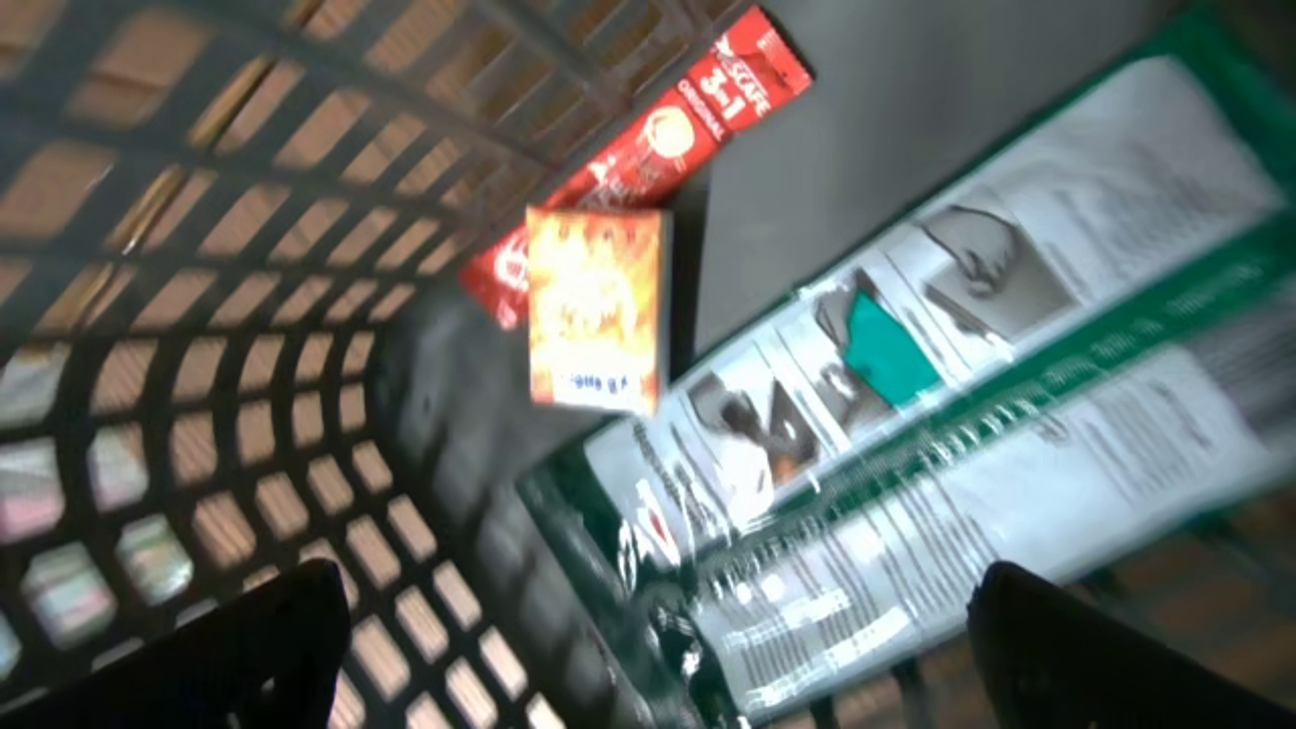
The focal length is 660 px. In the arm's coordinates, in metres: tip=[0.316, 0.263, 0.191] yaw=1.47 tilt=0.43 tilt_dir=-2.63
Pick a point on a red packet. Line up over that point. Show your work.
Red packet: pixel (750, 77)
Going straight down, the gripper lands at: (760, 409)
Gap right in the picture ~ -0.006 m
Gap up in the picture ~ 0.121 m
Picture right, in the arm's axes = (cos(yaw), sin(yaw)) = (cos(1.47), sin(1.47)) = (0.101, 0.995)
Picture up, in the arm's axes = (-sin(yaw), cos(yaw)) = (-0.995, 0.101)
Move = gap right * picture right + gap up * picture up = -0.006 * (0.101, 0.995) + 0.121 * (-0.995, 0.101) = (-0.121, 0.006) m
Goal = tip + move = (0.316, 0.263) + (-0.121, 0.006) = (0.195, 0.269) m
Length of the move = sqrt((-0.121)**2 + 0.006**2) = 0.121 m
Lined up already (within 0.02 m)? 0.121 >= 0.02, so no
